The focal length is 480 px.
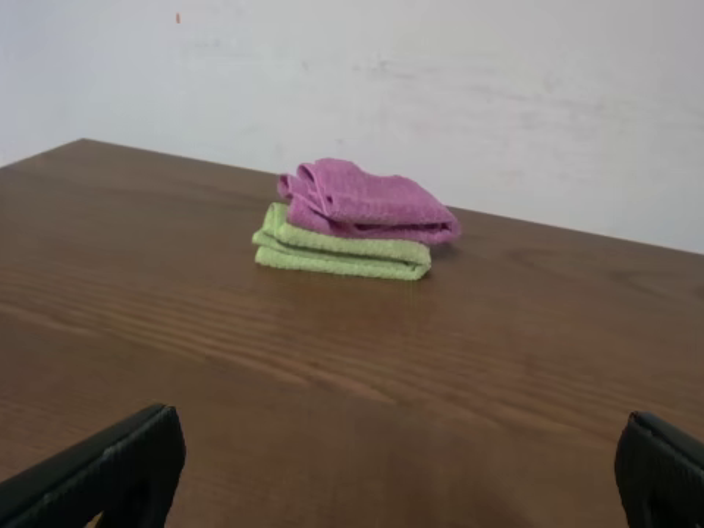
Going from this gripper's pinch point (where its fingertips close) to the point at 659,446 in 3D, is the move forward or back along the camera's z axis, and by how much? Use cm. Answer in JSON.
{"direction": "back", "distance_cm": 1.9}

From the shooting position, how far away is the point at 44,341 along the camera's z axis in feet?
1.155

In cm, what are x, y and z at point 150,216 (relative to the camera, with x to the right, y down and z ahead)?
(-21.1, -5.0, 52.3)

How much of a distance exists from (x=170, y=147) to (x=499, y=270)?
1.676 ft

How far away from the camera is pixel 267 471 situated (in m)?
0.275

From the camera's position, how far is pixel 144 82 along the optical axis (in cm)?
68.8

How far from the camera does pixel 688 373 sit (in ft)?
1.197

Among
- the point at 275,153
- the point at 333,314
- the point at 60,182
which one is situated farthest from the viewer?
the point at 275,153

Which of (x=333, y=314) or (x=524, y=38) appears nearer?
(x=333, y=314)

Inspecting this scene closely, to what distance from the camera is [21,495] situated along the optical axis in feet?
0.209

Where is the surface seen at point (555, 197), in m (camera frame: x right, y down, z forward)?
(0.267, -0.088, 0.602)

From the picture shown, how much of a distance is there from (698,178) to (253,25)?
0.588 metres

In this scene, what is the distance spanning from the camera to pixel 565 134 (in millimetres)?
565

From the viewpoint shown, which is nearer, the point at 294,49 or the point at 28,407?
the point at 28,407

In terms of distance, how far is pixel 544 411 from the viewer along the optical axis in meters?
0.322

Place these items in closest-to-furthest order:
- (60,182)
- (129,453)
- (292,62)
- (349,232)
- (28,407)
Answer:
1. (129,453)
2. (28,407)
3. (349,232)
4. (60,182)
5. (292,62)

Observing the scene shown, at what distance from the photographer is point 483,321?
0.407 metres

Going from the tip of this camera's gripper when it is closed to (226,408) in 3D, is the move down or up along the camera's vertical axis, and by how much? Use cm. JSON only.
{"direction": "down", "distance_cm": 5.8}

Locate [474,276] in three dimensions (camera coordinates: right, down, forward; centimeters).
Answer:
(12.4, 1.2, 47.1)

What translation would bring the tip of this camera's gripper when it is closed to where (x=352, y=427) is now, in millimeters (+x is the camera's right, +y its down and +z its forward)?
(-7, 70, 209)

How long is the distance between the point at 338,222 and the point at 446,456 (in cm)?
22.3

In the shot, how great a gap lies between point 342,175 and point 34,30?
54.8cm

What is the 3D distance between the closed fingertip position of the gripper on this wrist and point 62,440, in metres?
0.264

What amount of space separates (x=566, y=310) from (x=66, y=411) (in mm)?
398

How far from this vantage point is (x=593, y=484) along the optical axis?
274 millimetres

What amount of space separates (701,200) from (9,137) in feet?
3.288

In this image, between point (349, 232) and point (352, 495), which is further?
point (349, 232)
